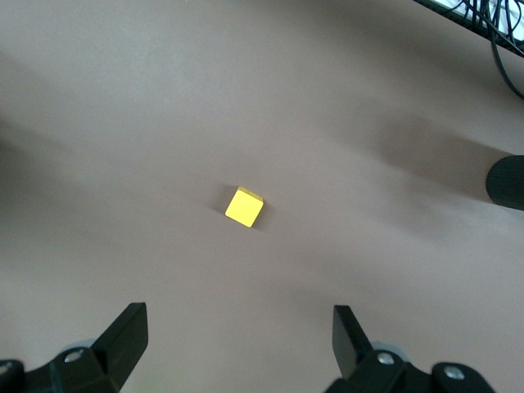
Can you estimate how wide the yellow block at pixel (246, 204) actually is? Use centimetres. I'd put it at 4.9 cm.
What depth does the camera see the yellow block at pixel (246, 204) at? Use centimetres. That's 53.2 cm.
